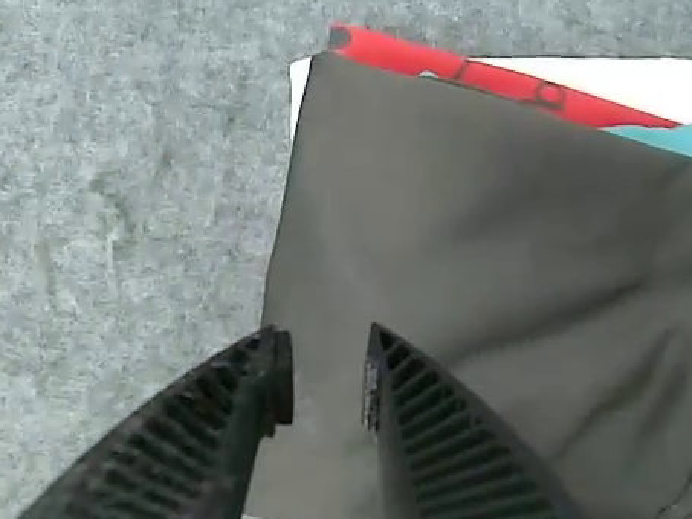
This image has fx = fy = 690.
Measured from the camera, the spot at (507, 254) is 22.1 centimeters away.
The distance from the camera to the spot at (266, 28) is 26.8 centimeters.
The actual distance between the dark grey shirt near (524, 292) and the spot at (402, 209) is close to 4.7 centimeters.
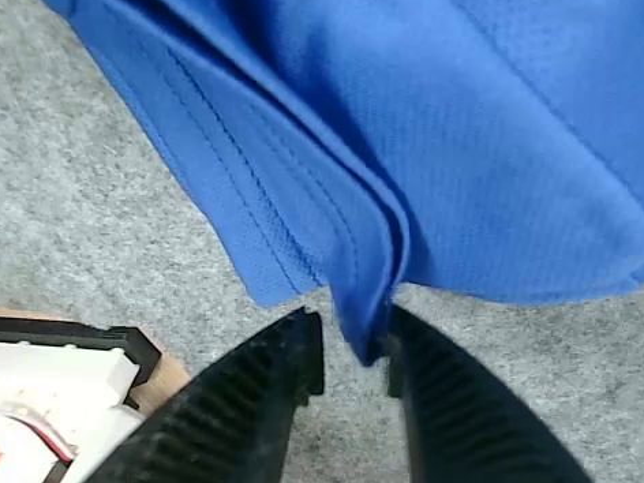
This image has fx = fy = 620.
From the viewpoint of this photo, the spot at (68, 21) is 14.5 centimeters away.
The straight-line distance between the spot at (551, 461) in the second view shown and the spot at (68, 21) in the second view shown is 13.5 centimeters.
